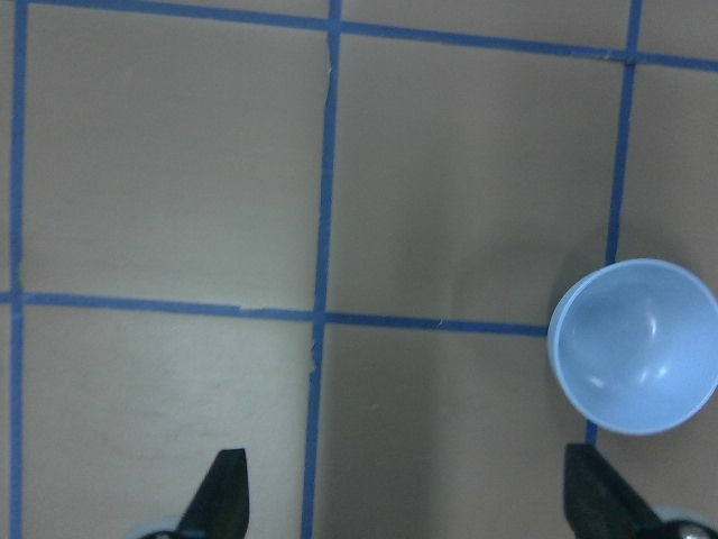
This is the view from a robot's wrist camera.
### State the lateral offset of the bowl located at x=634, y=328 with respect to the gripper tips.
right by 22 cm

